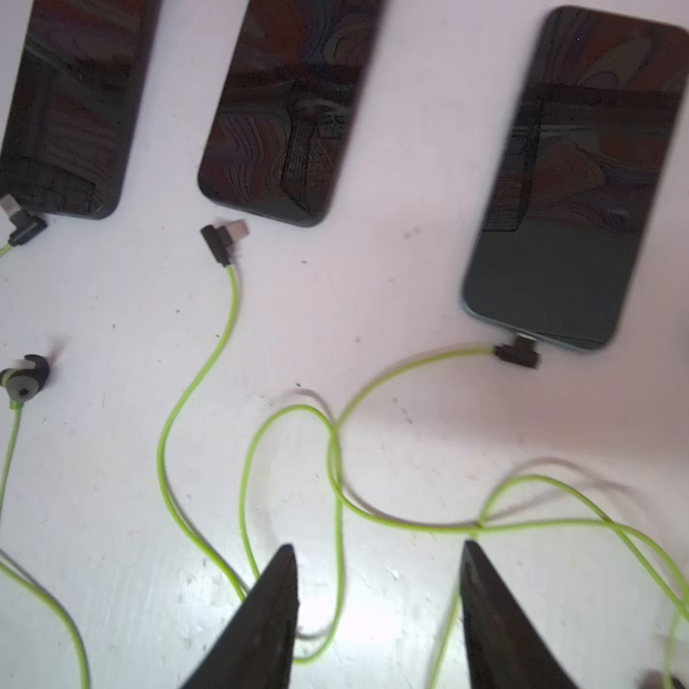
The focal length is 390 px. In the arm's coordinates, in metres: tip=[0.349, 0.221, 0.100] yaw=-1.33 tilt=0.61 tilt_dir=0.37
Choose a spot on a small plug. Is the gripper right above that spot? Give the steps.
Small plug: at (221, 237)
Going straight down, the gripper lands at: (400, 486)
Gap right in the picture ≈ -0.090 m
Gap up in the picture ≈ 0.114 m
Picture right, in the arm's axes = (cos(yaw), sin(yaw)) = (cos(-1.33), sin(-1.33)) = (0.238, -0.971)
Picture up, in the arm's axes = (-sin(yaw), cos(yaw)) = (0.971, 0.238)
Move = gap right × picture right + gap up × picture up = -0.090 × (0.238, -0.971) + 0.114 × (0.971, 0.238) = (0.089, 0.115) m
Target = tip + move = (0.349, 0.221) + (0.089, 0.115) = (0.438, 0.336) m
Distance to move = √(0.089² + 0.115²) = 0.145 m
Lined up (within 0.02 m)? 0.145 ≥ 0.02, so no
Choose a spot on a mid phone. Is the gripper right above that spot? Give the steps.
Mid phone: at (87, 39)
Going straight down, the gripper lands at: (400, 486)
Gap right in the picture ≈ -0.173 m
Gap up in the picture ≈ 0.223 m
Picture right, in the arm's axes = (cos(yaw), sin(yaw)) = (cos(-1.33), sin(-1.33)) = (0.238, -0.971)
Picture up, in the arm's axes = (-sin(yaw), cos(yaw)) = (0.971, 0.238)
Move = gap right × picture right + gap up × picture up = -0.173 × (0.238, -0.971) + 0.223 × (0.971, 0.238) = (0.175, 0.221) m
Target = tip + move = (0.349, 0.221) + (0.175, 0.221) = (0.524, 0.442) m
Distance to move = √(0.175² + 0.221²) = 0.282 m
Lined up (within 0.02 m)? 0.282 ≥ 0.02, so no
